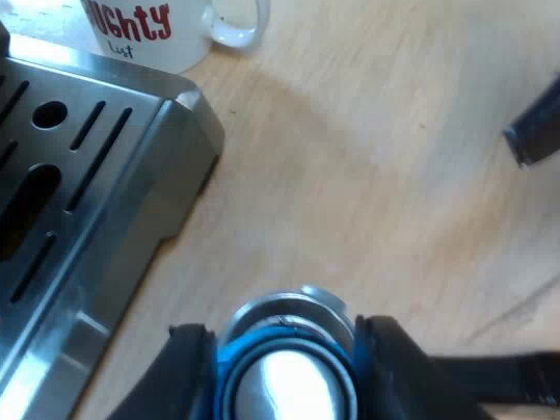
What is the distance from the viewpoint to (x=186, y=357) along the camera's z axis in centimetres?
9.9

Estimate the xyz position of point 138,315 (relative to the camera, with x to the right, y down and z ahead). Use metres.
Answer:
(-0.075, 0.056, 0.331)

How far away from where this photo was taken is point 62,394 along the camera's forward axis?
0.906 feet

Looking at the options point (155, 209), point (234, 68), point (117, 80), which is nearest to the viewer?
point (155, 209)

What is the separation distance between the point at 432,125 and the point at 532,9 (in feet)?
0.40

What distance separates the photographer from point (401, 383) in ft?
0.29

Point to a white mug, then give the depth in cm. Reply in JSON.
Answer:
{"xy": [157, 10], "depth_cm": 37.4}

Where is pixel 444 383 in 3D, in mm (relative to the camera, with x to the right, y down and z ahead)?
(23, 25, 90)

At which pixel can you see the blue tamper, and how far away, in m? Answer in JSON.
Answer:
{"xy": [287, 407], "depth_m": 0.102}

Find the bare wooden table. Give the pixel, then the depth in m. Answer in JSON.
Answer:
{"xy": [396, 172], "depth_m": 0.369}

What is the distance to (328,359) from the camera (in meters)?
0.10

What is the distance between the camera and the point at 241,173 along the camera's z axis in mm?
376

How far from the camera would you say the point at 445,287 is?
32.9cm

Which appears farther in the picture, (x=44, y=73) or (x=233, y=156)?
(x=233, y=156)

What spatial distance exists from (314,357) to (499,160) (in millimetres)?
295

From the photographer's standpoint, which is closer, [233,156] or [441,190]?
[441,190]

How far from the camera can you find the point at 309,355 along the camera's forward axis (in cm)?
10.4

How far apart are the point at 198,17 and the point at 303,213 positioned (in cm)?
14.2

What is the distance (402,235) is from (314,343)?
249mm

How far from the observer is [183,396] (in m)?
0.09
